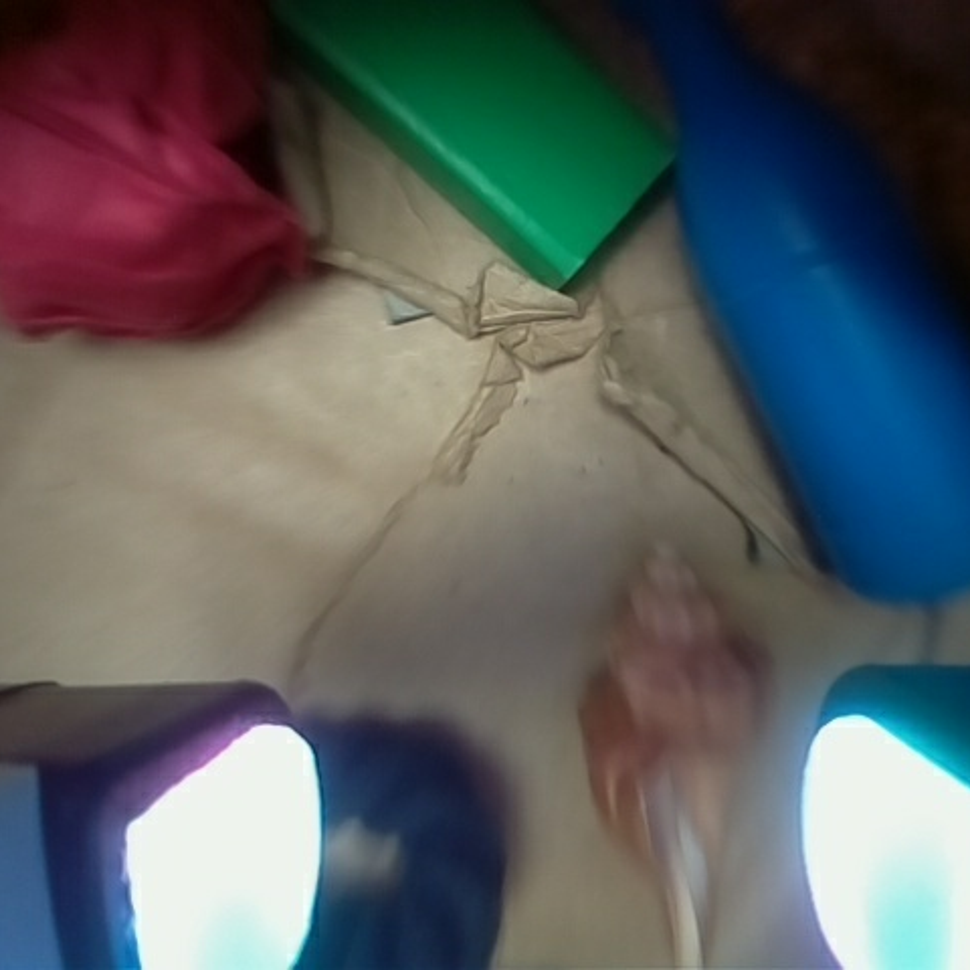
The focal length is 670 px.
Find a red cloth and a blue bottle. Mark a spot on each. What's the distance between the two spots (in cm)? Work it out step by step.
Red cloth: at (102, 170), depth ≈ 8.3 cm
Blue bottle: at (841, 344), depth ≈ 10.1 cm
Offset in the image plane ≈ 10.6 cm
Depth offset = 10.1 - 8.3 = 1.8 cm
Straight-line distance = √(offset in the image plane² + depth offset²) = √(10.6² + 1.8²) = 10.8 cm
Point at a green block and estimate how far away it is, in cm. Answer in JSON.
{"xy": [475, 112], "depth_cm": 10.5}
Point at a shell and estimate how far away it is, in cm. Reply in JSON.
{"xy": [671, 696], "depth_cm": 12.0}
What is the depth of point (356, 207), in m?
0.114
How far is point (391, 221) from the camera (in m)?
0.115
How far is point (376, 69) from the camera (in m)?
0.102
